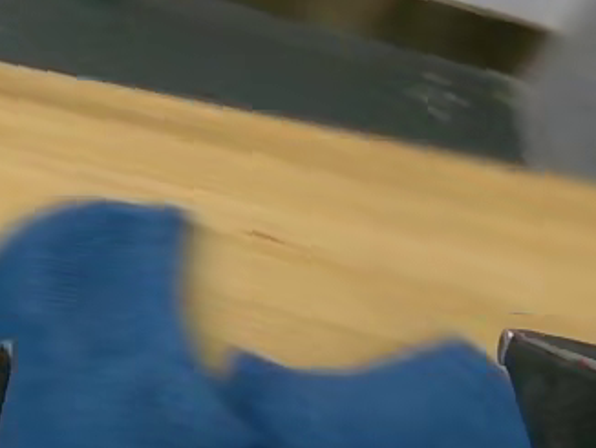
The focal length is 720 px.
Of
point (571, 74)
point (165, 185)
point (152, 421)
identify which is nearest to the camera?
point (152, 421)

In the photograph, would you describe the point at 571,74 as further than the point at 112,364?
Yes

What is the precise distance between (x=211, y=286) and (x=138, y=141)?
5.5cm

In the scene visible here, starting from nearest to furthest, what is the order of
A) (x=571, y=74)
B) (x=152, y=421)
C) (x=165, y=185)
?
(x=152, y=421) → (x=165, y=185) → (x=571, y=74)

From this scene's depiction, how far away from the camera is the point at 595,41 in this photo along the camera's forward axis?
3.196ft

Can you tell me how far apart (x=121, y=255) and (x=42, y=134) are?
5.4 centimetres

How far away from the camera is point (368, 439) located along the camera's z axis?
18.8 centimetres

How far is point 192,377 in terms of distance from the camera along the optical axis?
0.186 m

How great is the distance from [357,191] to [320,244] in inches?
0.93

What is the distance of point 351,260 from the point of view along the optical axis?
0.222 meters

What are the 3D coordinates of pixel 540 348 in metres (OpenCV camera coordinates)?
(0.032, 0.017, 0.099)

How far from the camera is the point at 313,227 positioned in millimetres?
224

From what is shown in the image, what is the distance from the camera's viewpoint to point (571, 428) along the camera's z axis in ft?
0.299

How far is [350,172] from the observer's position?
23.7cm

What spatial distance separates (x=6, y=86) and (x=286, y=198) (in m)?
0.098

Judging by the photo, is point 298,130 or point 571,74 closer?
point 298,130

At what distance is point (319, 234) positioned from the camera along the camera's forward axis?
223mm

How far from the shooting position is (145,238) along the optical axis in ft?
0.665

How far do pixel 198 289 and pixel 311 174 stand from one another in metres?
0.055

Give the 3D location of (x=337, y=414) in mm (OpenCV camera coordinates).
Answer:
(10, 51, 191)

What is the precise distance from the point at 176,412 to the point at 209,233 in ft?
0.191

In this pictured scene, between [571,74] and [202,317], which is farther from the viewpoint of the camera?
[571,74]

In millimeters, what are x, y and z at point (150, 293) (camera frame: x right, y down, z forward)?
(-41, 19, 195)
